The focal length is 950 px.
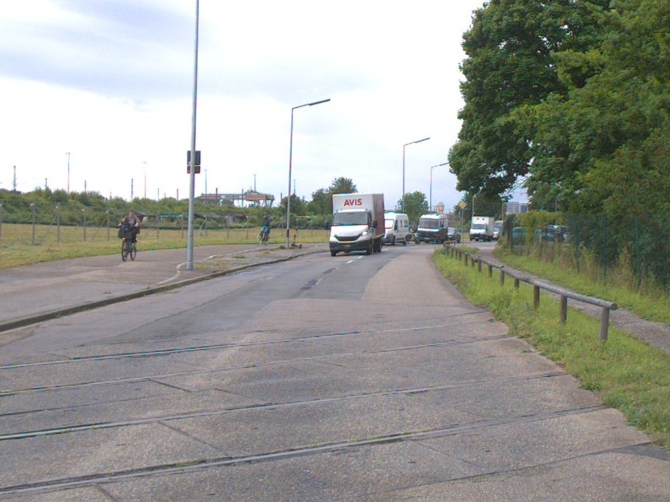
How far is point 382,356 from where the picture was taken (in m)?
11.0

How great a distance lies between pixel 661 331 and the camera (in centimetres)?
1405

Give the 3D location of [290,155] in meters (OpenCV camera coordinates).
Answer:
(-2.68, -5.61, 58.56)

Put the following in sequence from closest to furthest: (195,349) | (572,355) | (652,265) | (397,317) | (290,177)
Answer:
(572,355), (195,349), (397,317), (652,265), (290,177)

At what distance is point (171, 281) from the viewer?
78.0 ft

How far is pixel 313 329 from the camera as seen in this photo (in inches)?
548

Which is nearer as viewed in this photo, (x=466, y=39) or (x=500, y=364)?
(x=500, y=364)

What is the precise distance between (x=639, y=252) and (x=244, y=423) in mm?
15806

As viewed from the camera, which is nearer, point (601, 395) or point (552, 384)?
point (601, 395)

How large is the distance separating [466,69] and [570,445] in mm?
37607

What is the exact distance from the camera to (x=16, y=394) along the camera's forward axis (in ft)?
28.4

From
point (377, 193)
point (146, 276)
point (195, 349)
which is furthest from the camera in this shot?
point (377, 193)

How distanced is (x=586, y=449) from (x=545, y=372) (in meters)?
3.34

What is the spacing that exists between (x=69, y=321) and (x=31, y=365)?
4.38 metres

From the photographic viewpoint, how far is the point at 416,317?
16014 mm

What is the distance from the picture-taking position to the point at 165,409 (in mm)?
7998

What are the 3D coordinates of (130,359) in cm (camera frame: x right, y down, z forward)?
(-228, 115, 1086)

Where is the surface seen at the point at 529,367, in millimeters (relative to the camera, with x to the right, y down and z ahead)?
(2074, 1192, 10083)

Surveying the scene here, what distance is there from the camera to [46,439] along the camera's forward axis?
691 cm

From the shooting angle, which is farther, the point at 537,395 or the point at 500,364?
the point at 500,364

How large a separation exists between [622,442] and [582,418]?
0.79m

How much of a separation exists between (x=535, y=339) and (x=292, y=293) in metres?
8.54

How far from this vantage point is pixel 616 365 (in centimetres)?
951
